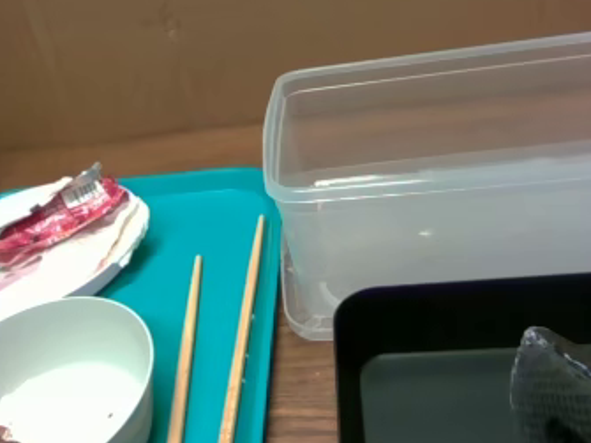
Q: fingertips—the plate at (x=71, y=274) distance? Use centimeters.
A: 36.0 centimeters
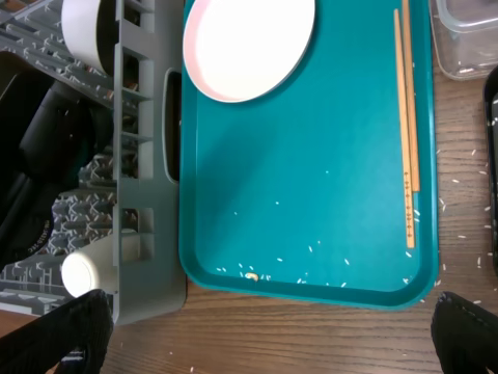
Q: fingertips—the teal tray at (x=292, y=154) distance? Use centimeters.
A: 30.2 centimeters
